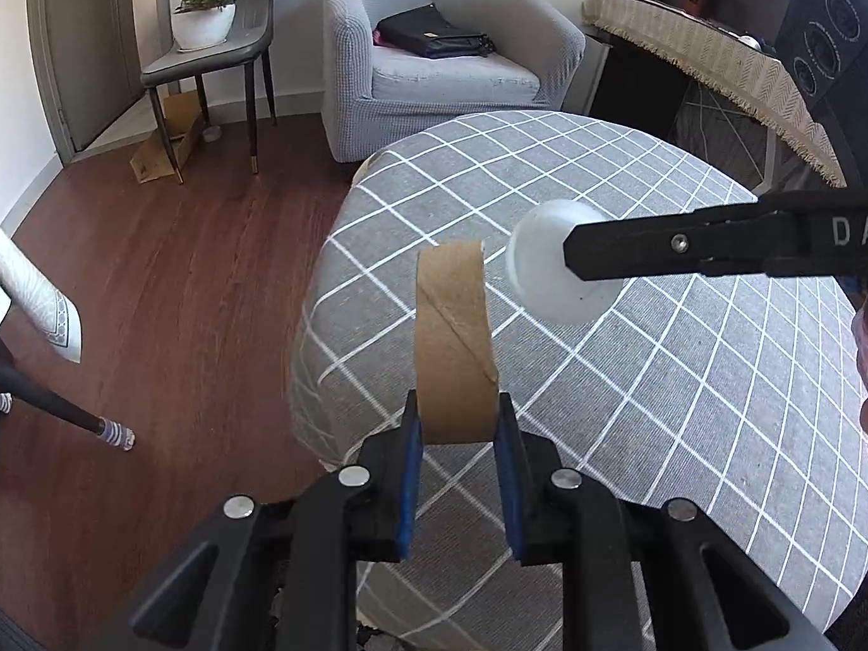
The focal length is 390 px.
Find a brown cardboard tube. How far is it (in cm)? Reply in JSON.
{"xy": [455, 370], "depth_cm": 10.7}
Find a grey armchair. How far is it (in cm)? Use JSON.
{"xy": [382, 95], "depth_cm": 86.4}
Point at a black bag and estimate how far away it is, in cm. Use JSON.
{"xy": [421, 30], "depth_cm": 99.0}
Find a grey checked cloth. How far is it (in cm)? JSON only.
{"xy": [719, 392], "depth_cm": 16.7}
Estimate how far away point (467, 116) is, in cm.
31.7
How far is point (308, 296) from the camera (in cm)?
18.4
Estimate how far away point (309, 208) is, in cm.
101.7
